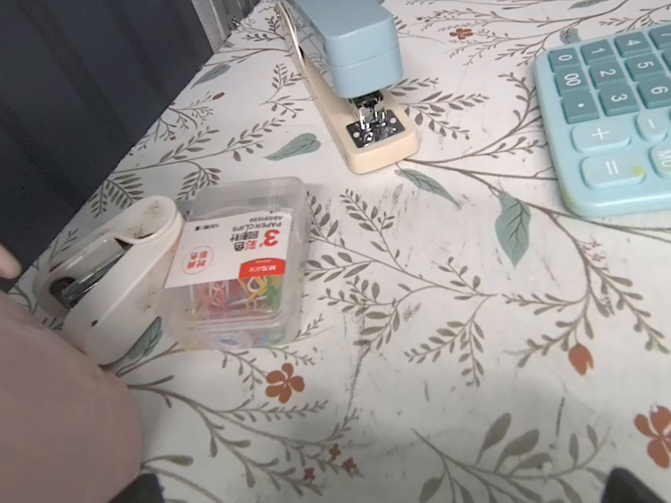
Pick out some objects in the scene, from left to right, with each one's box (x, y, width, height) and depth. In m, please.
1. white tape dispenser: [33, 196, 150, 169], 0.173 m
2. clear paper clip box: [163, 177, 146, 173], 0.168 m

